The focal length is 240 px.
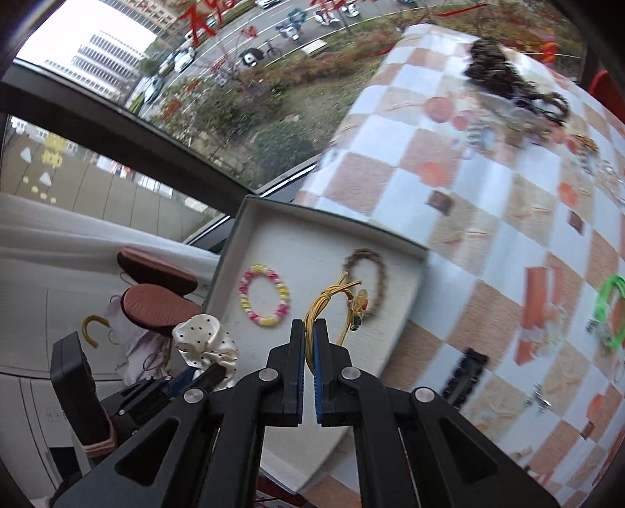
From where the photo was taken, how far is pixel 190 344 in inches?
7.62

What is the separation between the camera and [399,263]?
0.695 ft

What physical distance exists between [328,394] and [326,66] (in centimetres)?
254.9

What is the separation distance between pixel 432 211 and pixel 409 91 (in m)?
0.182

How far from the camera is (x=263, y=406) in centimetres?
6.5

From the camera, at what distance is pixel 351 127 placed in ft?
0.871

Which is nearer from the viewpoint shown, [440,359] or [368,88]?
[440,359]

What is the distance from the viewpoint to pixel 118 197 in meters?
2.657

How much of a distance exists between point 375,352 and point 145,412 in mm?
228

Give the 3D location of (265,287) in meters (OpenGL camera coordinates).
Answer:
(-0.048, -0.024, -0.274)

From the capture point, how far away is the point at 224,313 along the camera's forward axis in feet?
0.976

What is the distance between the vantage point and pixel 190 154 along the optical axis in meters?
0.533

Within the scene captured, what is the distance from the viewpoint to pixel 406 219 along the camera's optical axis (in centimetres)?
21.9

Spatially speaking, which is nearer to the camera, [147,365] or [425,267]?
[425,267]

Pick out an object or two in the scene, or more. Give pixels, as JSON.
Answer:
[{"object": "yellow bracelet", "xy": [336, 301]}]

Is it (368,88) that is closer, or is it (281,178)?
(368,88)

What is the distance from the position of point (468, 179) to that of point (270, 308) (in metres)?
0.259

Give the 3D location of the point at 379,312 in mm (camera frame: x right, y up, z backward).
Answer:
(68, -42, -212)
